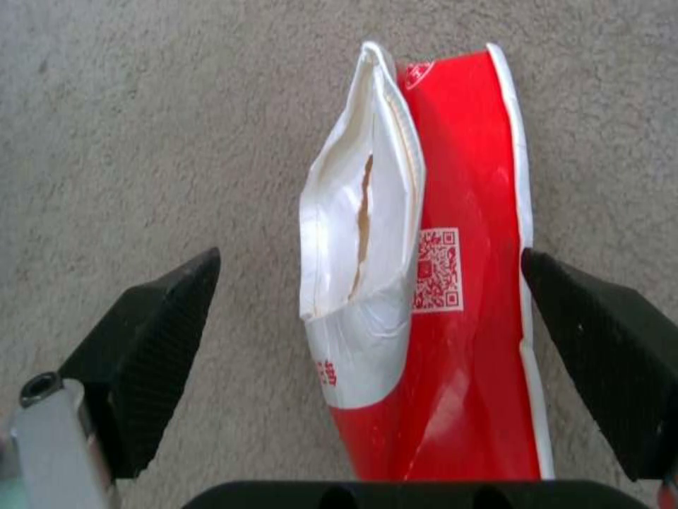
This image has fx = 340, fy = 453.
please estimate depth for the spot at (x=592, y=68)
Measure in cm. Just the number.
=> 15.0
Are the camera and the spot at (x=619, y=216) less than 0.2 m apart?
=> yep
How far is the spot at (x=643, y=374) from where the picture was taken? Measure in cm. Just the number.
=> 7.5
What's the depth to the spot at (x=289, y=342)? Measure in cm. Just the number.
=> 15.2
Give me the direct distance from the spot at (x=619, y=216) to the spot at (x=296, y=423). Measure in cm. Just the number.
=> 14.7
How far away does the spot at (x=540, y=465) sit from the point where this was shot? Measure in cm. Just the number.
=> 11.9
